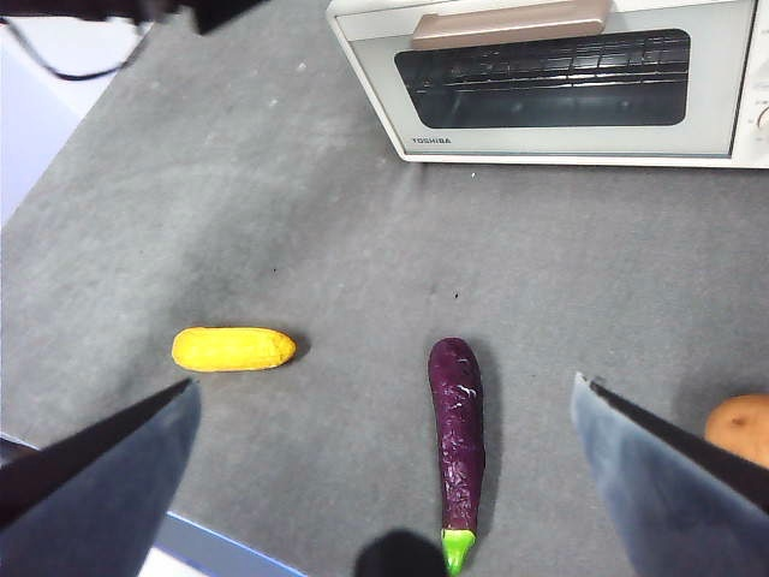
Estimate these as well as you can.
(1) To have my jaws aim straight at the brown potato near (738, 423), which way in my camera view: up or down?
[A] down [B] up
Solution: A
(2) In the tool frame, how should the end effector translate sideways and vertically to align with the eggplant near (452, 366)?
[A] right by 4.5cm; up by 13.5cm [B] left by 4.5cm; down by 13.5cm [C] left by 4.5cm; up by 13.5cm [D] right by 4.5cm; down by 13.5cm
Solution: D
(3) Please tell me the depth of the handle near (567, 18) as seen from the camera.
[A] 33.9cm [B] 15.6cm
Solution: A
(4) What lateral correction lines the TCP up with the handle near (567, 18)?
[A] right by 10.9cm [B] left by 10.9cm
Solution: A
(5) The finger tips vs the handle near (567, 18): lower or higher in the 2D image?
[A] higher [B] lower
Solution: B
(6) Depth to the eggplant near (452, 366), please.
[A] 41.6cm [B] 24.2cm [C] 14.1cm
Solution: A
